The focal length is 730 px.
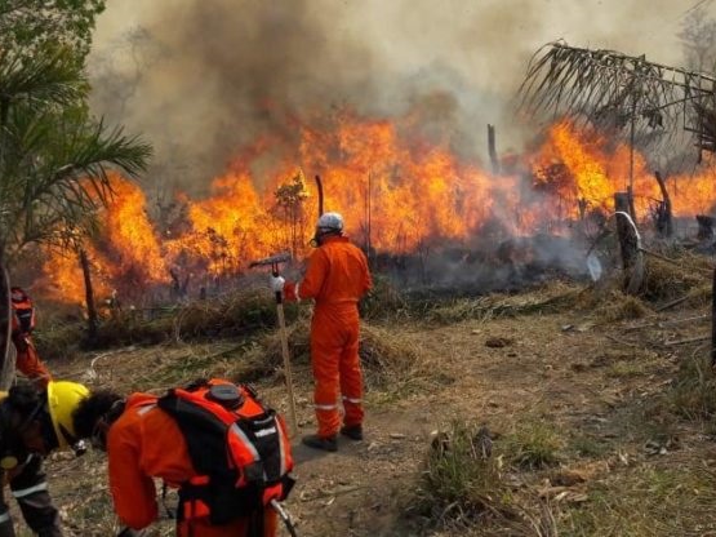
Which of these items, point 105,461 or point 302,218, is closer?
point 105,461

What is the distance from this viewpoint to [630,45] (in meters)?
25.0

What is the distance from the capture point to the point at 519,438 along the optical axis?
5101mm

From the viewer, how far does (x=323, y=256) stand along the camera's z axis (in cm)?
582

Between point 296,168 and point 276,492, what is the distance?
17.5 m

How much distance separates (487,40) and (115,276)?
14.3 m

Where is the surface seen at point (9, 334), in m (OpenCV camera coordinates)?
(-3.04, 0.58, 6.49)

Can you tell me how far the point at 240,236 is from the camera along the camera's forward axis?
59.0 ft

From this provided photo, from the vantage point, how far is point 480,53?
78.4ft

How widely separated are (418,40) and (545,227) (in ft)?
26.1

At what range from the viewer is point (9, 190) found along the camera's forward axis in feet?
19.0

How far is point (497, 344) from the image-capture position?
9.00 meters

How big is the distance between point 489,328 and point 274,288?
483 cm

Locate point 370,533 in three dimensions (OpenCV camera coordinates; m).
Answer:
(0.08, 1.59, 4.37)

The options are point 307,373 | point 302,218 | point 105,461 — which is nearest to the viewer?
point 105,461

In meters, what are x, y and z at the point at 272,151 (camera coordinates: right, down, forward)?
(-2.34, -3.22, 20.21)

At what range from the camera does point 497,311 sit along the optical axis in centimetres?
1108

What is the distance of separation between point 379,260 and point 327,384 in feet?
31.5

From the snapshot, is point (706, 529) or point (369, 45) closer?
point (706, 529)

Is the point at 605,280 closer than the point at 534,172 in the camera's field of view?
Yes

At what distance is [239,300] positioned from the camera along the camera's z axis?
11.6 metres

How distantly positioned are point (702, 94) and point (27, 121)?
5604mm

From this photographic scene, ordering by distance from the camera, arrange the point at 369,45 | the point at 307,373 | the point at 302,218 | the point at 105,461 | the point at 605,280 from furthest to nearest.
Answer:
1. the point at 369,45
2. the point at 302,218
3. the point at 605,280
4. the point at 307,373
5. the point at 105,461
